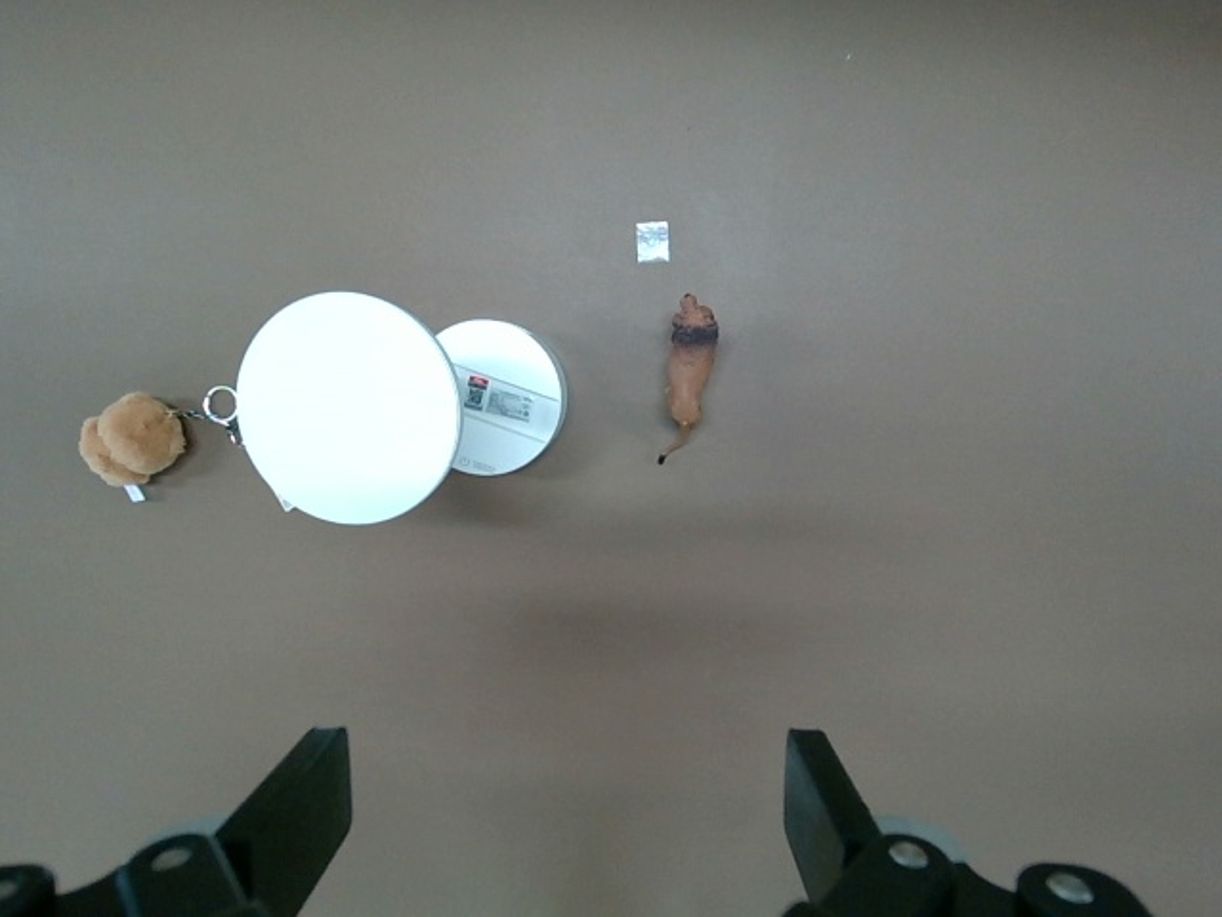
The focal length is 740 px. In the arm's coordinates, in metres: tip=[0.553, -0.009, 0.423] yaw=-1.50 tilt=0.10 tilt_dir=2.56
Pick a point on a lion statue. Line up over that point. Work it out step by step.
Lion statue: at (688, 373)
Spot straight below the gripper: (638, 453)
Error right in the image ≈ 0.038 m
Error up in the image ≈ 0.064 m
Image right, in the arm's axes = (cos(yaw), sin(yaw)) = (cos(-1.50), sin(-1.50)) = (0.071, -0.997)
Image up, in the arm's axes = (-sin(yaw), cos(yaw)) = (0.997, 0.071)
Move = error right × image right + error up × image up = 0.038 × (0.071, -0.997) + 0.064 × (0.997, 0.071) = (0.067, -0.033) m
Target = tip + move = (0.553, -0.009) + (0.067, -0.033) = (0.620, -0.042) m
Distance to move = √(0.067² + (-0.033)²) = 0.075 m
Lined up to begin with (within 0.02 m)? 0.075 ≥ 0.02, so no
